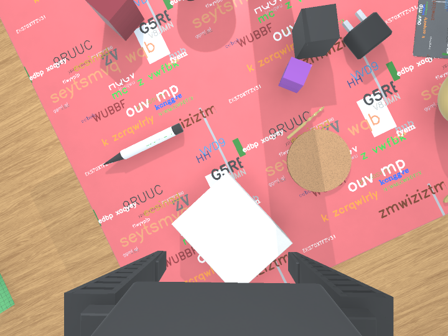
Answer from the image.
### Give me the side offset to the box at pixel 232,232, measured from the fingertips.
I'd say 0.7 cm right.

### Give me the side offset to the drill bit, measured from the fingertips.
I'd say 10.8 cm right.

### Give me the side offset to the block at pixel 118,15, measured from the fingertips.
I'd say 14.0 cm left.

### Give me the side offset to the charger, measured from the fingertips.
I'd say 17.9 cm right.

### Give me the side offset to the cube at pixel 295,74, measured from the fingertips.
I'd say 8.8 cm right.

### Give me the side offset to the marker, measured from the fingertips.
I'd say 11.2 cm left.

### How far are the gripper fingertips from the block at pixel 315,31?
Distance is 27.9 cm.

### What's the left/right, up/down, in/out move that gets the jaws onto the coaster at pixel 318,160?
Approximately 12.9 cm right, 7.6 cm up and 14.8 cm forward.

